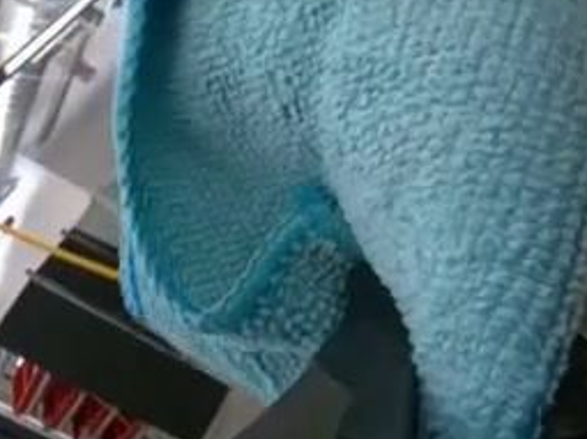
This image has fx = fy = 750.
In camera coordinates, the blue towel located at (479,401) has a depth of 7 cm.
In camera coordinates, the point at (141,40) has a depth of 11 cm.
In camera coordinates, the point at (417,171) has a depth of 8 cm.
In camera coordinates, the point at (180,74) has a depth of 11 cm.
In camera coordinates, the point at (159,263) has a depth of 12 cm.
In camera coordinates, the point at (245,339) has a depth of 11 cm.
